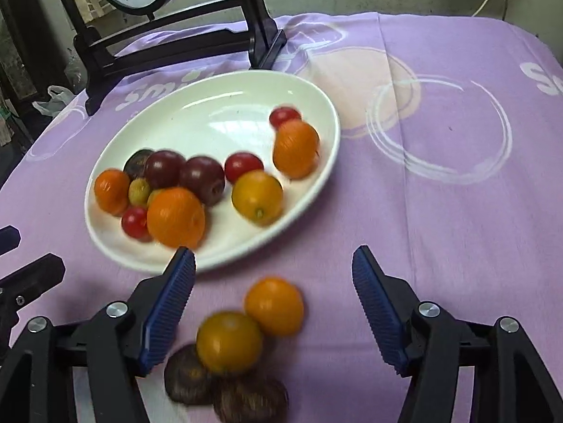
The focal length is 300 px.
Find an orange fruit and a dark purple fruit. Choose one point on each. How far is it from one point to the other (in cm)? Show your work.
Orange fruit: pixel (175, 211), depth ≈ 19.6 cm
Dark purple fruit: pixel (202, 174), depth ≈ 22.5 cm
Gap in the image plane ≈ 2.9 cm
Depth gap = 22.5 − 19.6 = 2.9 cm
Straight-line distance = √(gap in the image plane² + depth gap²) = √(2.9² + 2.9²) = 4.1 cm
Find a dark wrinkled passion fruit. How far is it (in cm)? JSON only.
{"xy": [253, 404], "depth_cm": 12.3}
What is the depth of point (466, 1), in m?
0.695
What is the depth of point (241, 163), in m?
0.232
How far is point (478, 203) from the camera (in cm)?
18.4
